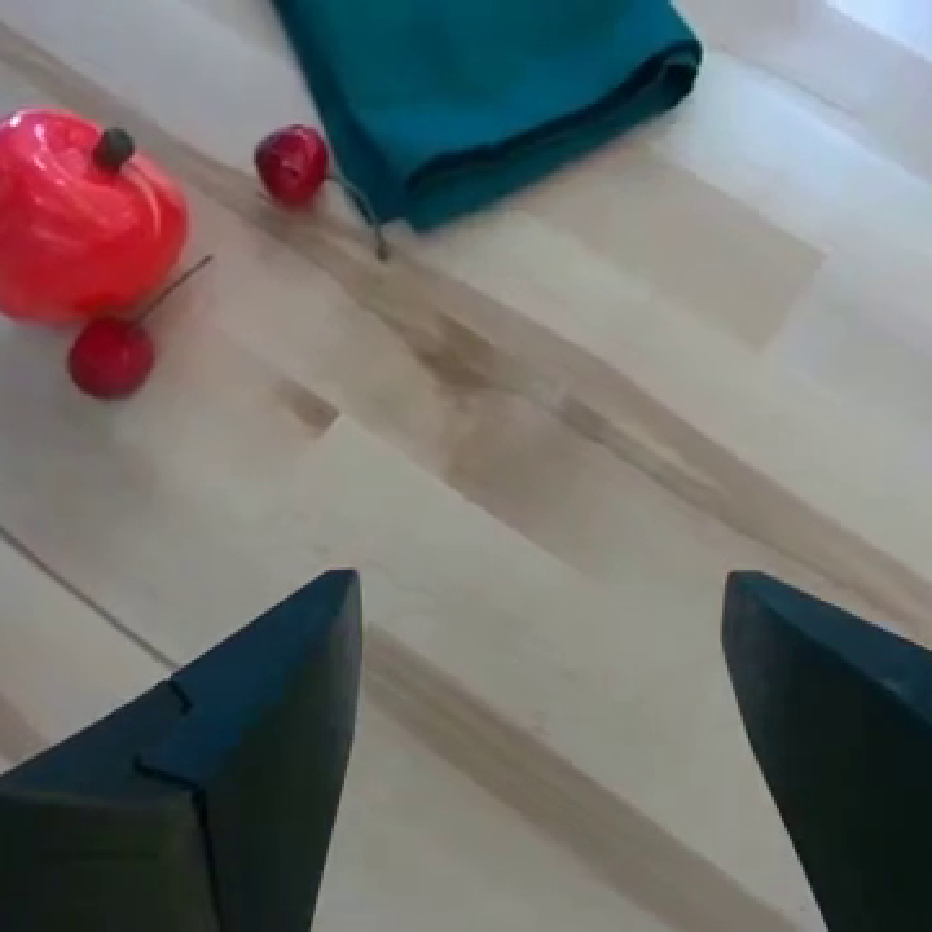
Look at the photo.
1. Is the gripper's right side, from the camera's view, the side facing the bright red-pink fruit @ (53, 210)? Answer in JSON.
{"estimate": "no"}
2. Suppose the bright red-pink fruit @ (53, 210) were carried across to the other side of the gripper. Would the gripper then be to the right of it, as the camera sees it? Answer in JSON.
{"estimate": "no"}
